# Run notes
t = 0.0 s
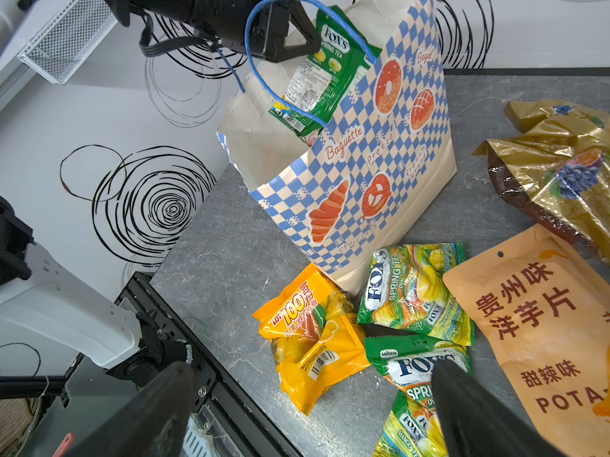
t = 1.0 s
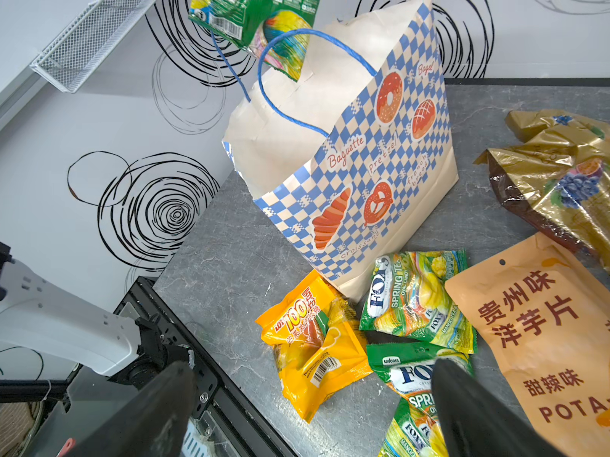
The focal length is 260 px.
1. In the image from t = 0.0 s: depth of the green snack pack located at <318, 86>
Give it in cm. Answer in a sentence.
The green snack pack located at <318, 86> has a depth from the camera of 33.2 centimetres.
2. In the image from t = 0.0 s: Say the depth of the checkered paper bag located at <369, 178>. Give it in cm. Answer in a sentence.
The camera sees the checkered paper bag located at <369, 178> at a depth of 28.8 centimetres.
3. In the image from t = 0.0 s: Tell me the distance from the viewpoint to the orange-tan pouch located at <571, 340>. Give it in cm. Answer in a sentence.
From the look of it, the orange-tan pouch located at <571, 340> is 27.0 centimetres from the camera.
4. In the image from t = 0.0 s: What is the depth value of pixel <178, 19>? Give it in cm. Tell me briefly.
In camera coordinates, pixel <178, 19> has a depth of 22.2 centimetres.
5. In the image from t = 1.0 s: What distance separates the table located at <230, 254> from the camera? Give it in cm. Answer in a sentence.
The distance from the camera to the table located at <230, 254> is 60.6 centimetres.
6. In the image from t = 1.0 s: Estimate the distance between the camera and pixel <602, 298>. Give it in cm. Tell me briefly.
The camera depth at pixel <602, 298> is 28.2 centimetres.
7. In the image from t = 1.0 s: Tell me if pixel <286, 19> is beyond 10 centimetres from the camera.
Yes.
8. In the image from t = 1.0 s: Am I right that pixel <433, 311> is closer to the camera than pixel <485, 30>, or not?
Yes.
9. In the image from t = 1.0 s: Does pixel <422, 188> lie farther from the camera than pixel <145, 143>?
No.
